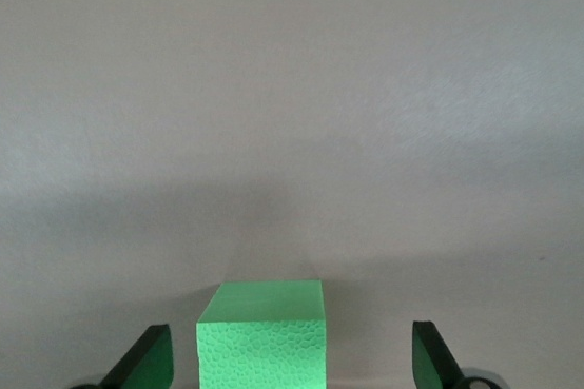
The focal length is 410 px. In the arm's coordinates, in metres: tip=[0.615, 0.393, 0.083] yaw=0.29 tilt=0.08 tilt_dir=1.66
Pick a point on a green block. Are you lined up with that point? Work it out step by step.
Green block: at (261, 330)
Spot straight below the gripper: (296, 298)
Error right in the picture ~ -0.015 m
Error up in the picture ~ -0.008 m
Picture right, in the arm's axes = (cos(yaw), sin(yaw)) = (cos(0.29), sin(0.29)) = (0.958, 0.286)
Picture up, in the arm's axes = (-sin(yaw), cos(yaw)) = (-0.286, 0.958)
Move = error right * picture right + error up * picture up = -0.015 * (0.958, 0.286) + (-0.008) * (-0.286, 0.958) = (-0.012, -0.012) m
Goal = tip + move = (0.615, 0.393) + (-0.012, -0.012) = (0.603, 0.381) m
Length of the move = sqrt((-0.012)**2 + (-0.012)**2) = 0.017 m
Lined up (within 0.02 m)? 0.017 < 0.02, so yes
